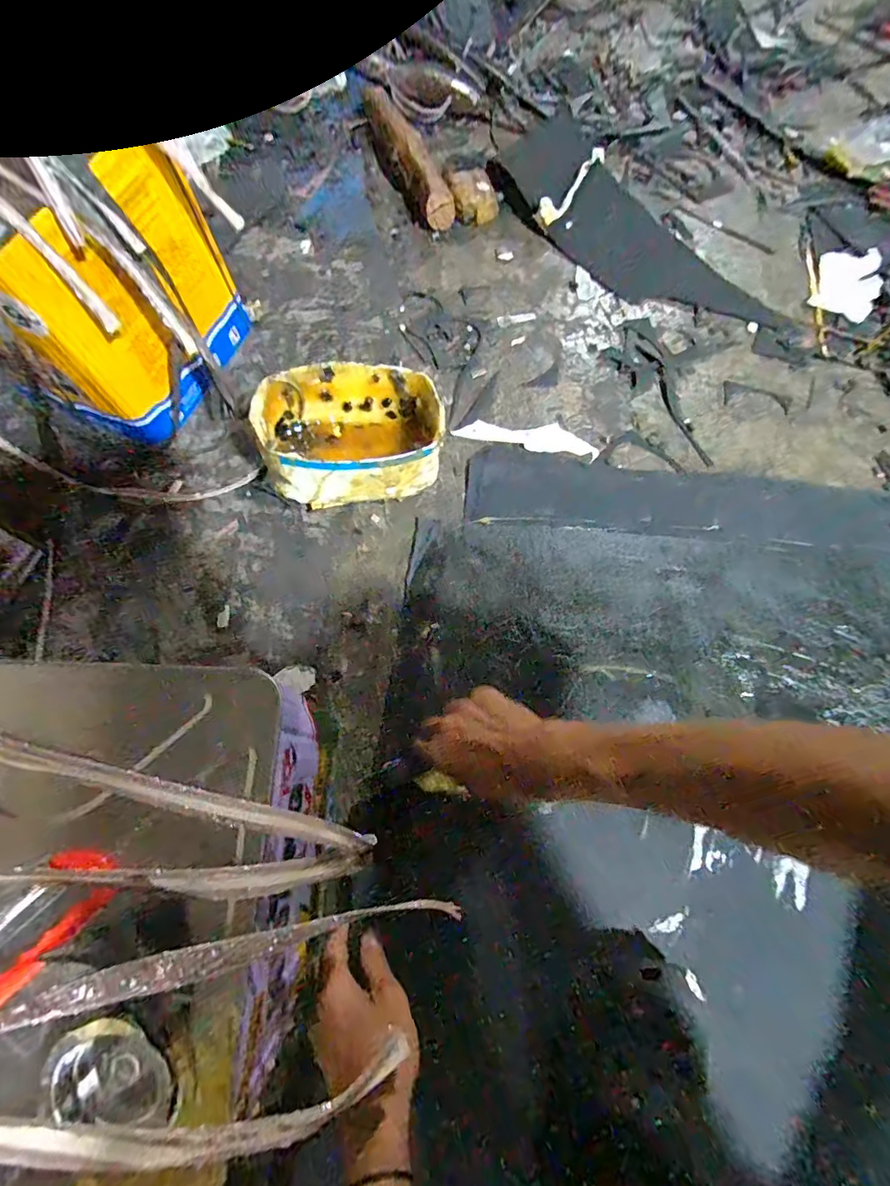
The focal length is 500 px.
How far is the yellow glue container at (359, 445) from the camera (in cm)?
56.9
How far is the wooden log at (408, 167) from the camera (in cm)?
77.4
